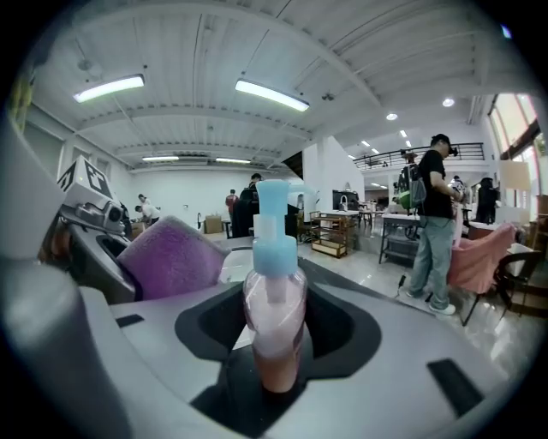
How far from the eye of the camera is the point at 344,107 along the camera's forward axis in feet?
6.47

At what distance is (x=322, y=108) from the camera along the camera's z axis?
210.7cm

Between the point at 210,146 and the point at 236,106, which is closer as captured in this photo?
the point at 236,106

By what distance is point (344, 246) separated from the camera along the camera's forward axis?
7.030ft

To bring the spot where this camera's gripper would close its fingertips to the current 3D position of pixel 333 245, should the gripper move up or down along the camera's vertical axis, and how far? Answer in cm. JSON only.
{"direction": "down", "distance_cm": 41.2}

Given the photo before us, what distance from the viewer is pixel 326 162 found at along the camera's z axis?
2.88 meters

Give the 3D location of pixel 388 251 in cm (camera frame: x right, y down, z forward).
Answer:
(188.7, 52.7, 176.7)

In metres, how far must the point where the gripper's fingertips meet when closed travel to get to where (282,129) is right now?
3.50

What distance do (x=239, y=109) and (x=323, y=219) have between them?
2.87m

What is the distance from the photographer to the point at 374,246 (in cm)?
210.2

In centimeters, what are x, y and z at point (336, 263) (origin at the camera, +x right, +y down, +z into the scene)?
(93.9, 68.6, 190.2)

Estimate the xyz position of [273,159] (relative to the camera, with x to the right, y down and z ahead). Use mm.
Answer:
(-135, -2336, 4629)

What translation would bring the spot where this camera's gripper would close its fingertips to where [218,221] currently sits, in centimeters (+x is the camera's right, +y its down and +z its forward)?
(-229.6, -1.1, 473.6)

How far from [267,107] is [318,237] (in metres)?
3.04

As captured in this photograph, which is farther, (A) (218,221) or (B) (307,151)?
(A) (218,221)

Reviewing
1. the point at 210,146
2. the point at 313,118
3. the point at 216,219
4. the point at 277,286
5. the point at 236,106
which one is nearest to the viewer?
the point at 277,286

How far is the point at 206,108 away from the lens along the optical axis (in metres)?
1.92

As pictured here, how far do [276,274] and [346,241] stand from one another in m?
2.51

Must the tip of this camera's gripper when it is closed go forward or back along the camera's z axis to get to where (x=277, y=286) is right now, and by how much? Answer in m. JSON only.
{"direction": "back", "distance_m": 0.027}

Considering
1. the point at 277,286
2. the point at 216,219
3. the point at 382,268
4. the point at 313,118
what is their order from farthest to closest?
the point at 216,219 → the point at 313,118 → the point at 382,268 → the point at 277,286

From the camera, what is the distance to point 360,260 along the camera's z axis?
1917 mm

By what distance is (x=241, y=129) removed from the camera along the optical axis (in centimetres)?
293.3

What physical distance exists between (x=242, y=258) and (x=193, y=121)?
136.73 inches

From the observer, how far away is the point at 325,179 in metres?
2.92

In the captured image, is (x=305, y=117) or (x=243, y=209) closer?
(x=243, y=209)

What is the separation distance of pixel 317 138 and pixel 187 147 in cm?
383.1

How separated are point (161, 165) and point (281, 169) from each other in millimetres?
4845
